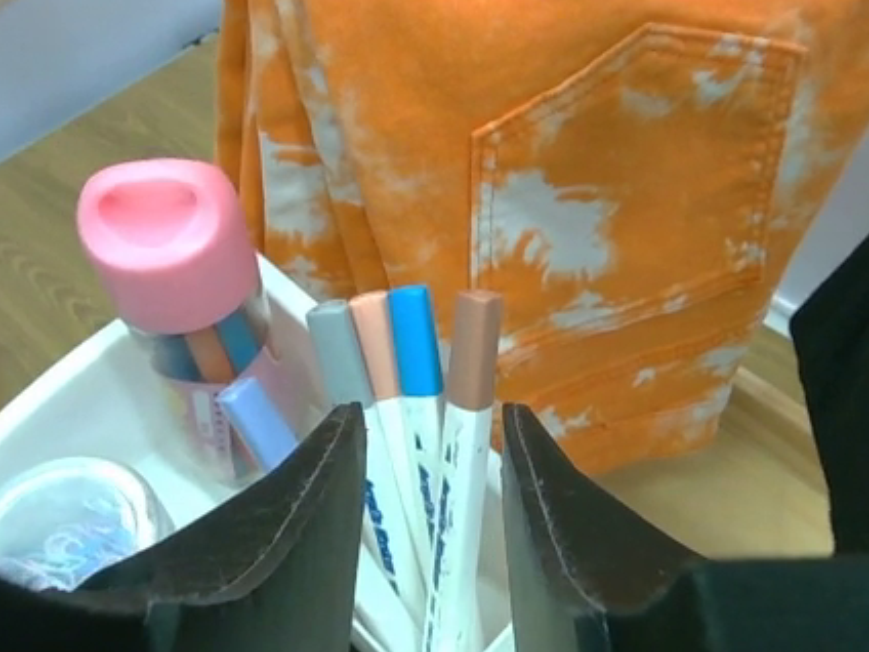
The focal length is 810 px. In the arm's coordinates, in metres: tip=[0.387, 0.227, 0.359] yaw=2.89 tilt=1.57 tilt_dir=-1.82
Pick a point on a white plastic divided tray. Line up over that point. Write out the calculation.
White plastic divided tray: pixel (97, 404)
Spot straight below the gripper: (444, 608)
Gap right in the image ≈ -0.122 m
Gap up in the image ≈ 0.075 m
Image right, in the arm's axes = (cos(yaw), sin(yaw)) = (cos(2.89), sin(2.89)) = (-0.969, 0.249)
Image up, in the arm's axes = (-sin(yaw), cos(yaw)) = (-0.249, -0.969)
Move = gap right × image right + gap up × image up = -0.122 × (-0.969, 0.249) + 0.075 × (-0.249, -0.969) = (0.100, -0.103) m
New position = tip + move = (0.387, 0.227) + (0.100, -0.103) = (0.487, 0.124) m
Length of the move = √(0.100² + (-0.103)²) = 0.144 m
Lined up to begin with (within 0.02 m)? 0.144 ≥ 0.02, so no
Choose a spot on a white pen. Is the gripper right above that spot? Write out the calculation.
White pen: pixel (451, 626)
Spot straight below the gripper: (444, 608)
Gap right in the image ≈ 0.002 m
Gap up in the image ≈ -0.003 m
Image right, in the arm's axes = (cos(yaw), sin(yaw)) = (cos(2.89), sin(2.89)) = (-0.969, 0.249)
Image up, in the arm's axes = (-sin(yaw), cos(yaw)) = (-0.249, -0.969)
Move = gap right × image right + gap up × image up = 0.002 × (-0.969, 0.249) + (-0.003) × (-0.249, -0.969) = (-0.001, 0.003) m
New position = tip + move = (0.387, 0.227) + (-0.001, 0.003) = (0.386, 0.230) m
Length of the move = √((-0.001)² + 0.003²) = 0.003 m
Lined up (within 0.02 m)? 0.003 < 0.02, so yes
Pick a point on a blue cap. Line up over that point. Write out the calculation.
Blue cap: pixel (410, 302)
Spot straight below the gripper: (444, 608)
Gap right in the image ≈ -0.008 m
Gap up in the image ≈ 0.065 m
Image right, in the arm's axes = (cos(yaw), sin(yaw)) = (cos(2.89), sin(2.89)) = (-0.969, 0.249)
Image up, in the arm's axes = (-sin(yaw), cos(yaw)) = (-0.249, -0.969)
Move = gap right × image right + gap up × image up = -0.008 × (-0.969, 0.249) + 0.065 × (-0.249, -0.969) = (-0.008, -0.065) m
New position = tip + move = (0.387, 0.227) + (-0.008, -0.065) = (0.379, 0.162) m
Length of the move = √((-0.008)² + (-0.065)²) = 0.065 m
Lined up to begin with (within 0.02 m)? 0.065 ≥ 0.02, so no
